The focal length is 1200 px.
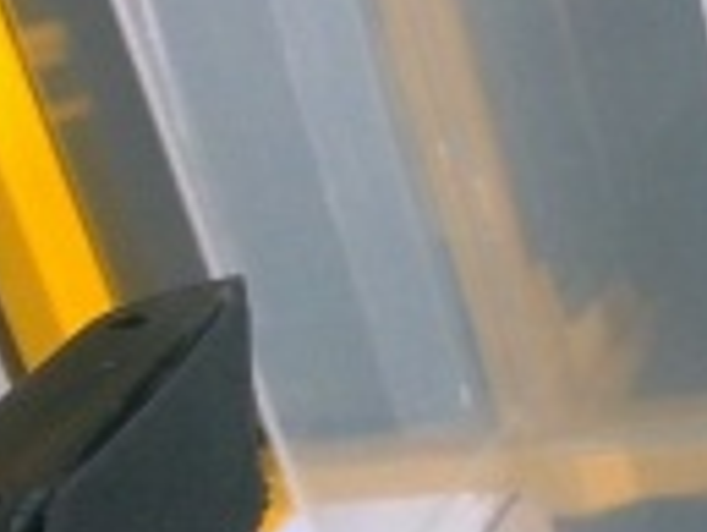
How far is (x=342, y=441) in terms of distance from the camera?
0.154 metres

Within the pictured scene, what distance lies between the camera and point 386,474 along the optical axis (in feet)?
0.511

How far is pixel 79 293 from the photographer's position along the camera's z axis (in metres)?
0.264

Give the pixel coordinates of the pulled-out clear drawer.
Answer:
(583, 150)

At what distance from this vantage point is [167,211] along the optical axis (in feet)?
0.846

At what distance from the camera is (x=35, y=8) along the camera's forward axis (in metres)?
0.252

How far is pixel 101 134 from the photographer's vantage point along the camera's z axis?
257 millimetres

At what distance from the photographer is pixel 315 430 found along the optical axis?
6.06 inches
